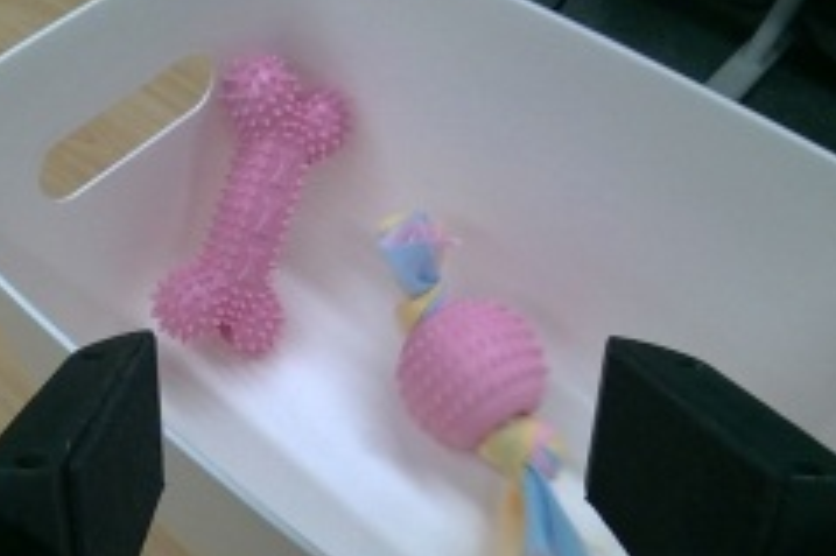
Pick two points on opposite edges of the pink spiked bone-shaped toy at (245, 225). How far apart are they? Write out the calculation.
True size ≈ 10.4 cm
Opposite edges: (214, 328), (293, 74)
Size in the image = sqrt((293 - 214)^2 + (328 - 74)^2) = 266 px
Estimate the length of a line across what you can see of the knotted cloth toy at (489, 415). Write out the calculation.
True size ≈ 4.3 cm
Opposite edges: (425, 429), (542, 404)
Size in the image = sqrt((542 - 425)^2 + (429 - 404)^2) = 120 px
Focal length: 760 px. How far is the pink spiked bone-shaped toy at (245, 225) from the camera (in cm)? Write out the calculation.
Distance from the camera = focal length * true size / size in the image = 760 * 10.4 / 266 = 29.7 cm
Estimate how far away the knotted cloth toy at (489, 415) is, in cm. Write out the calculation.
Distance from the camera = focal length * true size / size in the image = 760 * 4.3 / 120 = 27.2 cm
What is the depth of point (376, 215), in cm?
35.4
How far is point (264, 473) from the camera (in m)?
0.313
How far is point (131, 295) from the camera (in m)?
0.331
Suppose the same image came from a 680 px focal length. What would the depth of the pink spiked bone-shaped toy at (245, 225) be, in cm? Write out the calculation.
Distance from the camera = focal length * true size / size in the image = 680 * 10.4 / 266 = 26.6 cm
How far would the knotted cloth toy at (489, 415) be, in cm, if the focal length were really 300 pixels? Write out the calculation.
Distance from the camera = focal length * true size / size in the image = 300 * 4.3 / 120 = 10.8 cm
